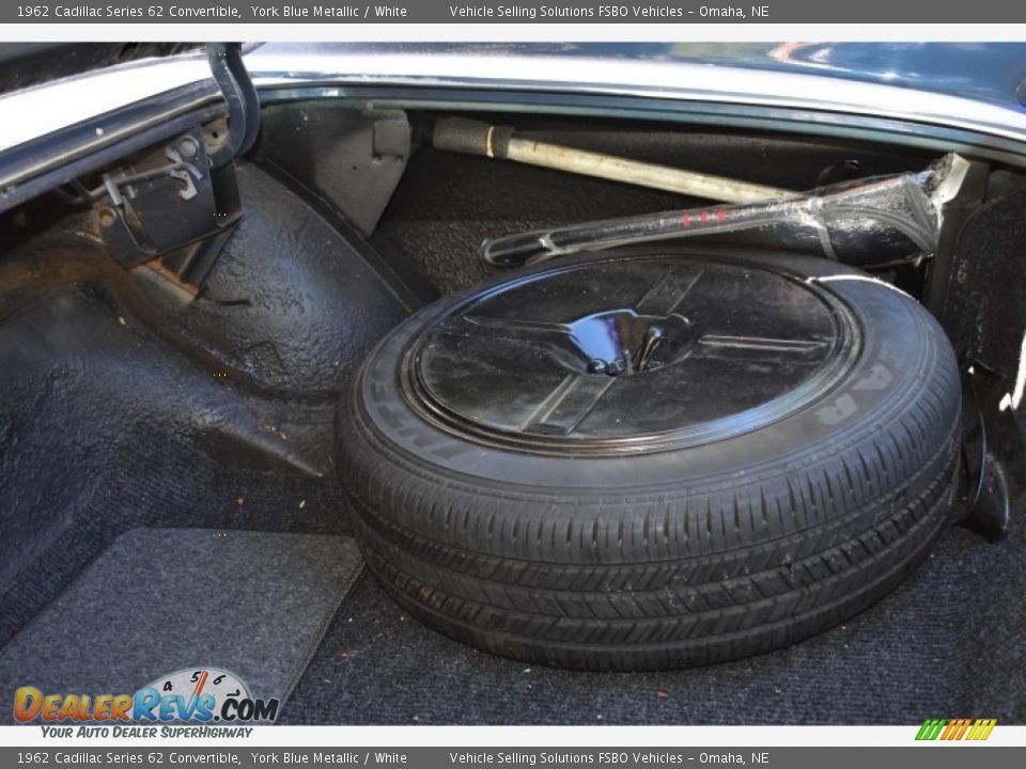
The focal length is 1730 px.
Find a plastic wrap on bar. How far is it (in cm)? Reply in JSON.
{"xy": [780, 222], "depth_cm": 229.7}
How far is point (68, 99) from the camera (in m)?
2.098
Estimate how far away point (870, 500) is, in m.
1.896
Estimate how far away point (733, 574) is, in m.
1.865
